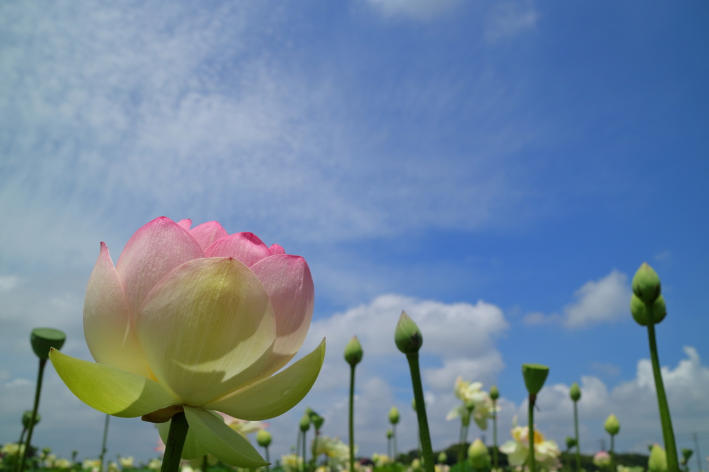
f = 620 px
Q: The pink lotus flower: how wide?
A: 19.5 cm
